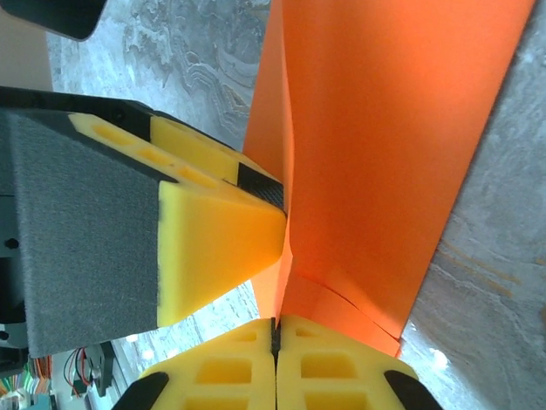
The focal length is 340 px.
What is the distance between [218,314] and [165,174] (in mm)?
124

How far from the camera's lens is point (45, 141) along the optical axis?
0.070 metres

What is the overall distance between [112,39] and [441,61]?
0.308m

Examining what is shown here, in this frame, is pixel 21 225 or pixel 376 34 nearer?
pixel 21 225

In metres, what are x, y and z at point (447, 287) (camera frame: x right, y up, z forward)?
(0.046, -0.022, 0.090)

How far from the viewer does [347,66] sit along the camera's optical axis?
4.19 inches

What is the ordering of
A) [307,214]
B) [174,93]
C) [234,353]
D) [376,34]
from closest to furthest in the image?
[234,353] → [376,34] → [307,214] → [174,93]

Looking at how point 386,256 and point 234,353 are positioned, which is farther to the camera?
point 386,256

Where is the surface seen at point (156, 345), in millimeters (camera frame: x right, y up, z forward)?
(-89, -107, 258)

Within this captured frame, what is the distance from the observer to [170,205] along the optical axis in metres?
0.074

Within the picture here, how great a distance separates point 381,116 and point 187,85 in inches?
5.29

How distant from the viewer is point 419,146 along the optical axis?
91mm

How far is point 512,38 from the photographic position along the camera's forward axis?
0.245ft

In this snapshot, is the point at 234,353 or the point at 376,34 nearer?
the point at 234,353

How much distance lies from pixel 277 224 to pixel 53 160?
0.187ft

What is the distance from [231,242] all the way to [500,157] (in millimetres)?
67

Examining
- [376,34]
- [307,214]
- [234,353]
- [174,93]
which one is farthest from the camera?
[174,93]

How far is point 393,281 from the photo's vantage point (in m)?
0.100

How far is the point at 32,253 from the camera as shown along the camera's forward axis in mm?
76

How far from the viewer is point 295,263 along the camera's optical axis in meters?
0.126

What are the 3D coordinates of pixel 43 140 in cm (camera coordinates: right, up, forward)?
(-4.8, 1.4, 7.0)

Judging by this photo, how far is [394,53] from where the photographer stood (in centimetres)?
9.4

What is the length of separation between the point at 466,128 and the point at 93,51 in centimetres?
38.9
